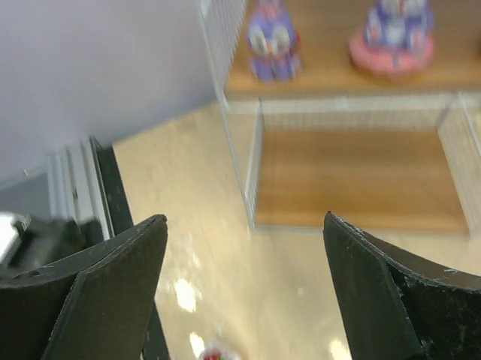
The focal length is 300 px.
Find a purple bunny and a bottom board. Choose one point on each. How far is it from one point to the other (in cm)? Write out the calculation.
Purple bunny: at (273, 39), depth ≈ 20.9 cm
Bottom board: at (379, 178), depth ≈ 45.2 cm
Difference in the image plane ≈ 20.8 cm
Depth difference = 45.2 - 20.9 = 24.3 cm
Total distance = √(difference in the image plane² + depth difference²) = √(20.8² + 24.3²) = 32.0 cm
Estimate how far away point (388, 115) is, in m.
0.488
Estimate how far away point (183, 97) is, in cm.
60.9
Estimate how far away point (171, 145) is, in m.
0.563
